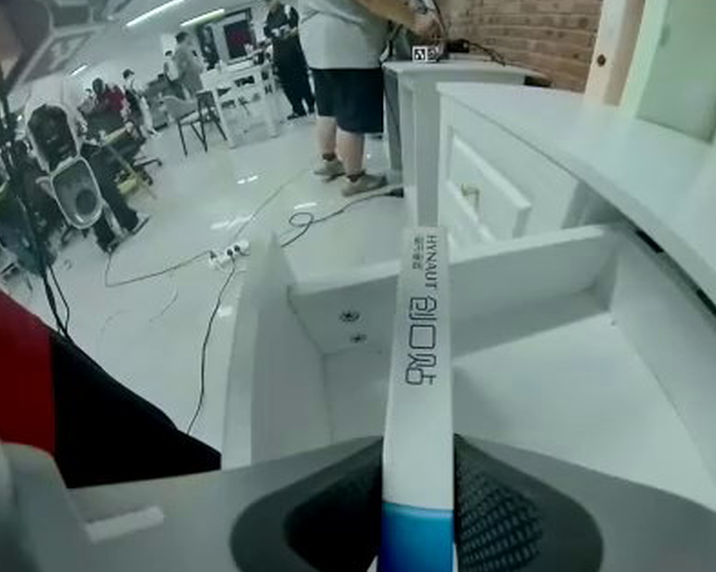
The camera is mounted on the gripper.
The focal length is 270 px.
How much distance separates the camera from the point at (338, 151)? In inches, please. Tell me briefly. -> It's roughly 60 inches from the lens.
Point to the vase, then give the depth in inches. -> This image doesn't seem to have a vase in it.
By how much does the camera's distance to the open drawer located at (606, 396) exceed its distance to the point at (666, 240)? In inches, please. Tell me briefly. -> Just about 2 inches.
